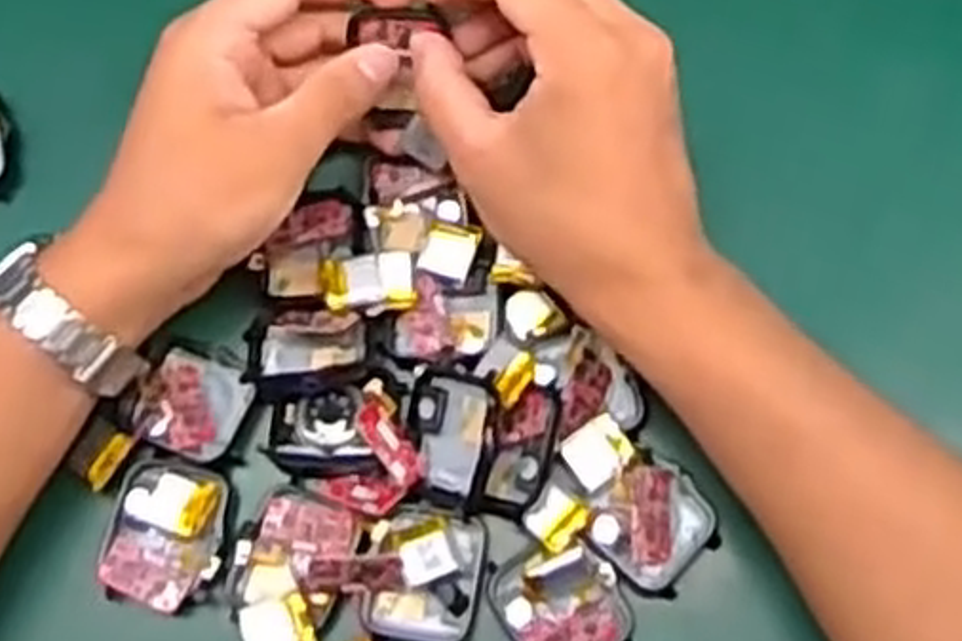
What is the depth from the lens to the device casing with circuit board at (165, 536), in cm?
44.6
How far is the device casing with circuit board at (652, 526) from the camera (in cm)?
45.0
